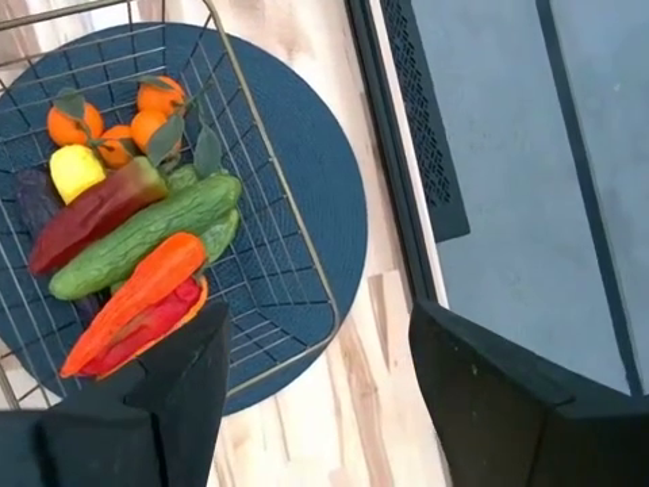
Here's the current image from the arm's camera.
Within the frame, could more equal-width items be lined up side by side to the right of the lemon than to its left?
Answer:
Yes.
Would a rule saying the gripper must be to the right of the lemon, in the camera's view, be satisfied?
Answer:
Yes.
